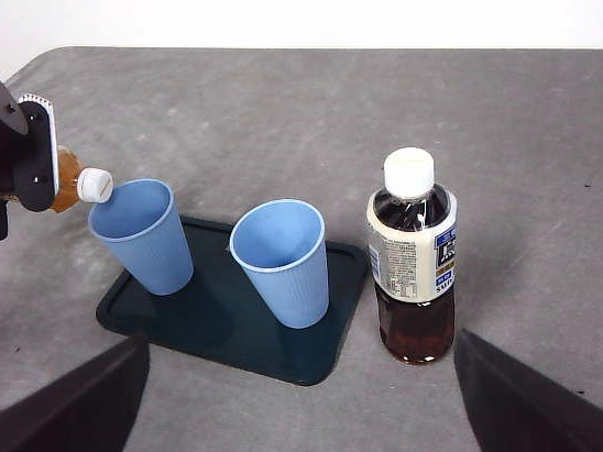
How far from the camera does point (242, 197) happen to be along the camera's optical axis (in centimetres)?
61.4

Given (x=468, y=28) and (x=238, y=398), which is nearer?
(x=238, y=398)

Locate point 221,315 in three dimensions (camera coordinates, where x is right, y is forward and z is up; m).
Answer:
(-0.080, 0.497, -0.090)

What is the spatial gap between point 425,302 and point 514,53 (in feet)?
1.699

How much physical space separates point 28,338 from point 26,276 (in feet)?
0.300

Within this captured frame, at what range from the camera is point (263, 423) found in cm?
42.0

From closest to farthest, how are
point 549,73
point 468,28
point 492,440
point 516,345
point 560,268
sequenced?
point 492,440 → point 516,345 → point 560,268 → point 549,73 → point 468,28

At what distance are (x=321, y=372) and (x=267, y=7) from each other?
1.984 ft

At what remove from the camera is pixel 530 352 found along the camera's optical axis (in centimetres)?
42.2

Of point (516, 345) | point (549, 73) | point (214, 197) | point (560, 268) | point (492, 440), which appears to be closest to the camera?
point (492, 440)

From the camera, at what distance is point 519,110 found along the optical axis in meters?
0.635

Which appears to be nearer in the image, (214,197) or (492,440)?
(492,440)

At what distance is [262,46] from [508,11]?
0.389 metres

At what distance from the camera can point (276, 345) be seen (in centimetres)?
46.4

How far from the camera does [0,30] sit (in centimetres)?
98.1

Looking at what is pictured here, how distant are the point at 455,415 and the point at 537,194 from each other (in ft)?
0.878

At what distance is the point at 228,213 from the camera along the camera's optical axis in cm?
59.9

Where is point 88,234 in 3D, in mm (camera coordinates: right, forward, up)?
(-262, 613, -11)

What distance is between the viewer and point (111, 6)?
2.887ft

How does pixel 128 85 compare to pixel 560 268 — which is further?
pixel 128 85

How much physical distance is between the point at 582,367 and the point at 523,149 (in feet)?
0.910

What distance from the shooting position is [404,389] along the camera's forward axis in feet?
1.378

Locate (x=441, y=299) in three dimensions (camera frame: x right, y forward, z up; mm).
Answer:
(104, 367, -55)
